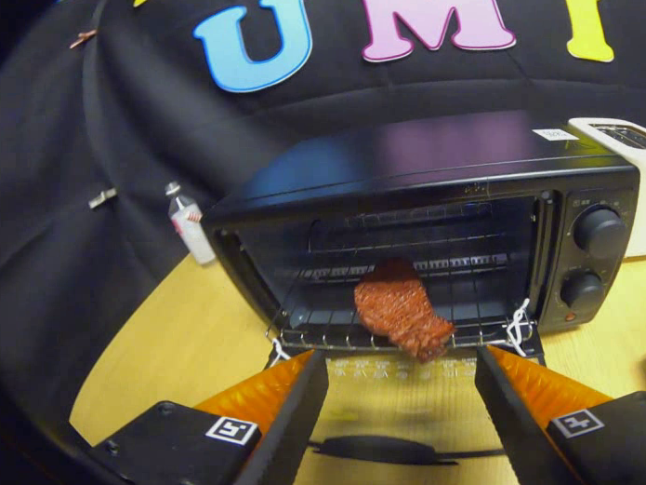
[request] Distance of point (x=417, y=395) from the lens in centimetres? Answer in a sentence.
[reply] It's roughly 22.6 centimetres from the lens.
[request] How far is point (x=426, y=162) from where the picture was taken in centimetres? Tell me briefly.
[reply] About 19.3 centimetres.
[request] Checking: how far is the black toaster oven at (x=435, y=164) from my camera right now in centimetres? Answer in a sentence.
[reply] Its depth is about 18.4 centimetres.
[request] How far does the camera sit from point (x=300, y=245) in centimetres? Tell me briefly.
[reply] About 35.8 centimetres.
